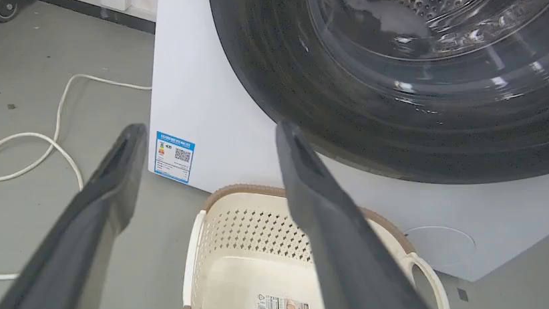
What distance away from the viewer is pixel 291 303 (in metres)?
0.546

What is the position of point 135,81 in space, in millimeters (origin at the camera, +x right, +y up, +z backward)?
(-369, 192, -815)

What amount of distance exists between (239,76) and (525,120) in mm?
307

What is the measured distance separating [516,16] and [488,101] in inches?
3.70

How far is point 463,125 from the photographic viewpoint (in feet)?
1.296

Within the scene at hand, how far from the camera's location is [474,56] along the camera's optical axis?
403mm

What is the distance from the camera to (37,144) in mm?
596

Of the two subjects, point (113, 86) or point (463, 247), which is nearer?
point (463, 247)

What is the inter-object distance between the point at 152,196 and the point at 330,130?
36.6cm

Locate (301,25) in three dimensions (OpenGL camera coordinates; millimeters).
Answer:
(31, 143, -360)

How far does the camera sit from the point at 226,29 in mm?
348

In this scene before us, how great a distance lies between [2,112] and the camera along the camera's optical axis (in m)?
0.623

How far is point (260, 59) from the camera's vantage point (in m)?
0.367

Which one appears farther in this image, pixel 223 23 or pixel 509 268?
pixel 509 268

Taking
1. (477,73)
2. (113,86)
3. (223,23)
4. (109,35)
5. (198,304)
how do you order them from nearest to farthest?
(223,23) → (477,73) → (198,304) → (113,86) → (109,35)

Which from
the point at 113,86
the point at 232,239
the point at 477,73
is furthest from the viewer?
the point at 113,86

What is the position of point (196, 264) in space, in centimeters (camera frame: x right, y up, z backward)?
(-9.3, -13.0, -39.2)

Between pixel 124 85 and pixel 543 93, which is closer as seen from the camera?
pixel 543 93

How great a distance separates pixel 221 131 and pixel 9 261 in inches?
15.04

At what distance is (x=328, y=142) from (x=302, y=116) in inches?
1.94

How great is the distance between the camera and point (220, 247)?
1.788ft

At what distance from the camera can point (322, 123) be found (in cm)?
41.1

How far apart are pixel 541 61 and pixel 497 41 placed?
4.8 cm
